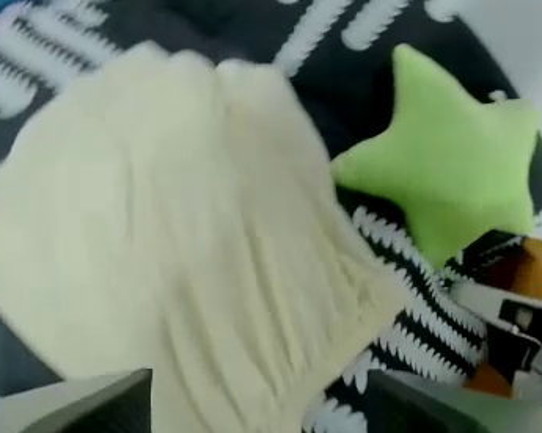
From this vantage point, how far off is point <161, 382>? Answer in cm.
14.0 cm from the camera.

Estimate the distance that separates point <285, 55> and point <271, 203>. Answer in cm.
I'd say 30.2 cm.

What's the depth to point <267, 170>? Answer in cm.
About 27.0 cm.

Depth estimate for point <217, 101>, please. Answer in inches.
I'd estimate 11.0 in.

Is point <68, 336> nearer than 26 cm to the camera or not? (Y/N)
Y

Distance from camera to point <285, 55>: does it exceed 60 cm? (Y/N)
N

